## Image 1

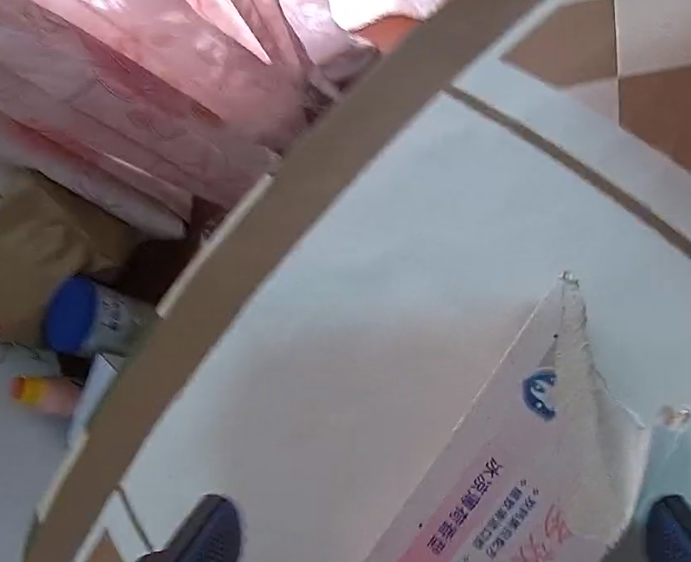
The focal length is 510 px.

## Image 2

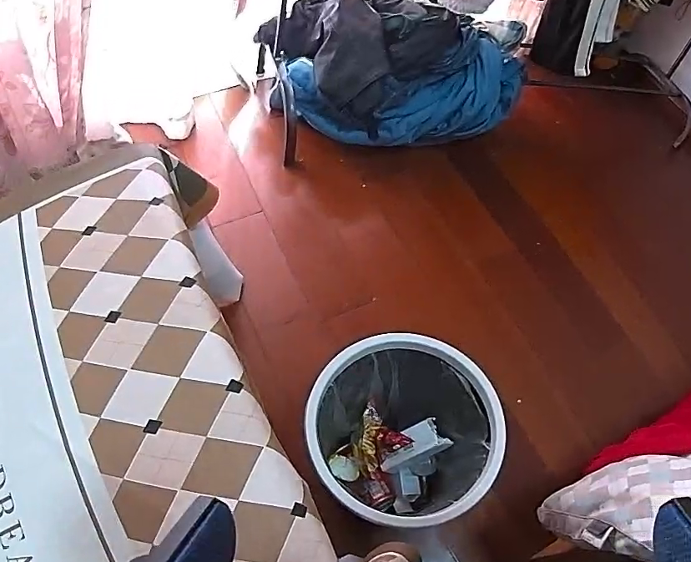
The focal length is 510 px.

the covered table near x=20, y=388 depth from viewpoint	41.1 centimeters
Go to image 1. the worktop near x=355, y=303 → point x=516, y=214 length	5.8 centimeters
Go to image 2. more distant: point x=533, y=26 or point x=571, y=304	point x=533, y=26
